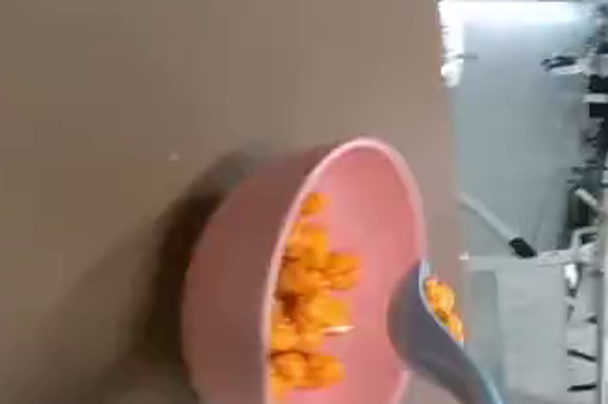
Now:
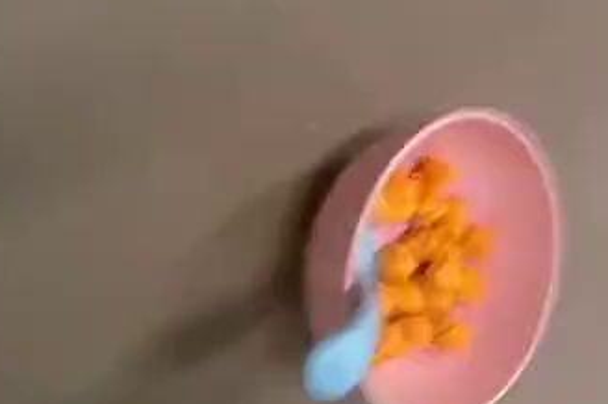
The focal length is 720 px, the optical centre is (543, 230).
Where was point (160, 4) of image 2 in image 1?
[11, 24]
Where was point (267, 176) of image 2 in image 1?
[132, 220]
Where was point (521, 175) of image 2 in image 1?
[390, 200]
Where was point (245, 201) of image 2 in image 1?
[110, 250]
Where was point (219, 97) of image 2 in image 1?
[79, 132]
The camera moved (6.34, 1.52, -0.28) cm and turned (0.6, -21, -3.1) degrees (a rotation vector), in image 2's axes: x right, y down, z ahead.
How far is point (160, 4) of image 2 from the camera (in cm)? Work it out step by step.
In image 1: (11, 24)
Lens distortion: too large to triangulate
Depth ≈ 23.3 cm
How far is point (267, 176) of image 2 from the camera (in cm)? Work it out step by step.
In image 1: (132, 220)
Lens distortion: small
With the camera's turn undone = (132, 220) rotated by (-0.6, 21, 3.1) degrees = (433, 215)
Disparity in x = 433 - 267 = 166 px
Pixels from centre = 433 - 543 = -110 px
Depth = (focal length · move right - pixels from centre · move ahead) / disparity = (720 · 6.34 - (-110) · (-0.28)) / 166 = (4564.8 - 30.8) / 166 = 4534 / 166 = 27.3 cm
